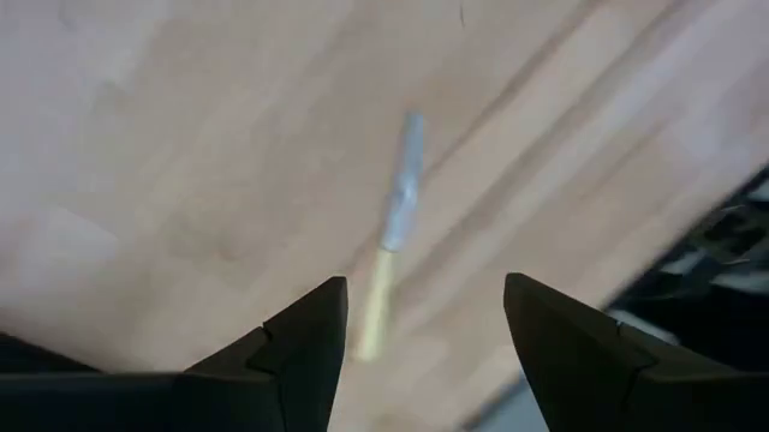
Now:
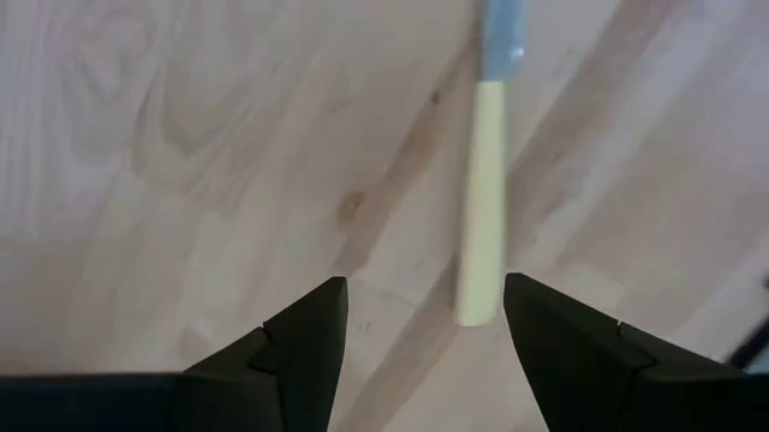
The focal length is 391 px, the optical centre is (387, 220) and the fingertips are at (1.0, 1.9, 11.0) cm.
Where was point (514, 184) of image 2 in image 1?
[394, 295]
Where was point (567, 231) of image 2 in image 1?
[418, 319]
